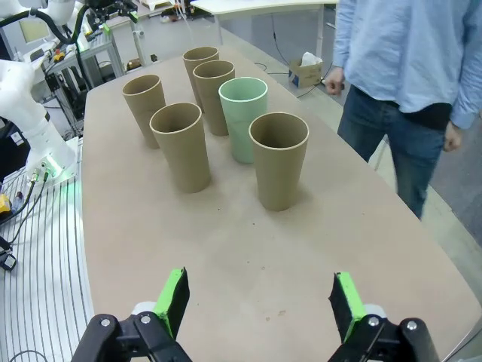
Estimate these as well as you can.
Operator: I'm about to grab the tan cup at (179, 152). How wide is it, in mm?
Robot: 74 mm
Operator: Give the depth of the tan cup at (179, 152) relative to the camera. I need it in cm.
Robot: 43.2 cm
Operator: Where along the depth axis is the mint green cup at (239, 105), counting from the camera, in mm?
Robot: 440 mm
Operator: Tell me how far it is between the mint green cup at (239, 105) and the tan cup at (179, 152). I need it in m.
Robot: 0.128 m
